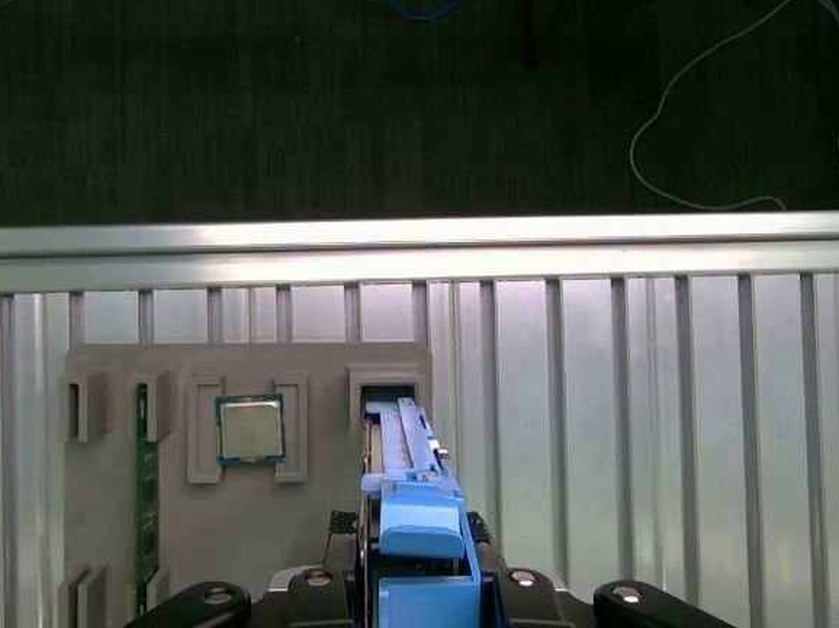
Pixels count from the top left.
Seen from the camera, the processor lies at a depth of 31cm.
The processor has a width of 4cm.
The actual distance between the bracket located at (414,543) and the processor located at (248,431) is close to 21cm.
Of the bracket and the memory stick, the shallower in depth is the bracket.
